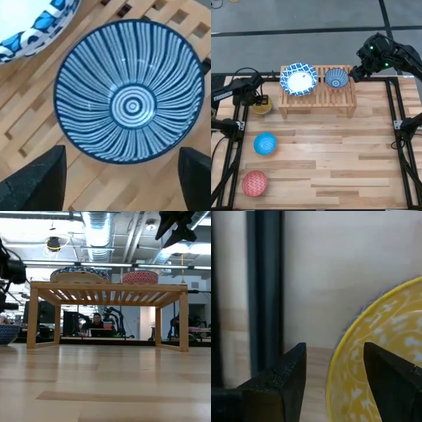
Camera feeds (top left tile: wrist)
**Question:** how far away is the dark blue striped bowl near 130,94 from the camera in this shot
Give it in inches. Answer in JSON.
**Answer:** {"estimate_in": 10.7}

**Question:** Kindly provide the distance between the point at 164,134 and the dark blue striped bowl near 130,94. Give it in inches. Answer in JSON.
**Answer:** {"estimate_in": 2.1}

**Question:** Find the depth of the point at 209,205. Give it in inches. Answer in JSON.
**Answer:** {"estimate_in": 3.3}

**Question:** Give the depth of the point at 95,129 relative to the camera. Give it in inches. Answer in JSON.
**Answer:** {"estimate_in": 9.7}

